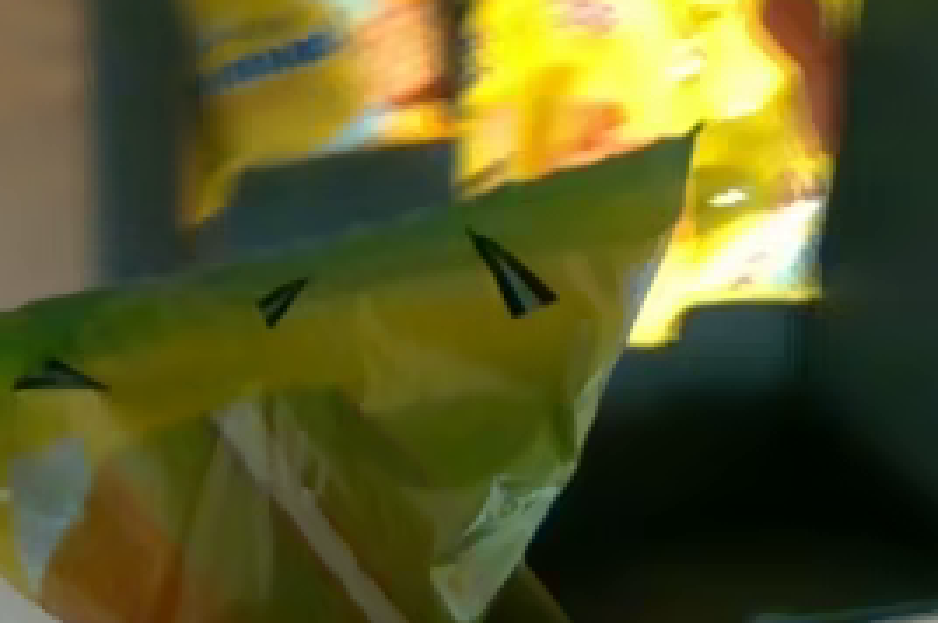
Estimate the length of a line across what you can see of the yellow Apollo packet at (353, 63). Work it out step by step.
True size: about 5.8 cm
Edge pixels: (196, 73), (441, 59)
Apparent size = sqrt((441 - 196)^2 + (73 - 59)^2) = 245 px
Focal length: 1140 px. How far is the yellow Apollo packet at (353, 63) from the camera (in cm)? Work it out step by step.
Distance from the camera = focal length * true size / apparent size = 1140 * 5.8 / 245 = 27.0 cm
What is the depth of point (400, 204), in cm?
28.7
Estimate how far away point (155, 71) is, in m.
0.244
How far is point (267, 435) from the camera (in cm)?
7.4
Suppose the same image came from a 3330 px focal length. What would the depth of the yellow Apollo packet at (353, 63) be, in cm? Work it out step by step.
Distance from the camera = focal length * true size / apparent size = 3330 * 5.8 / 245 = 78.8 cm
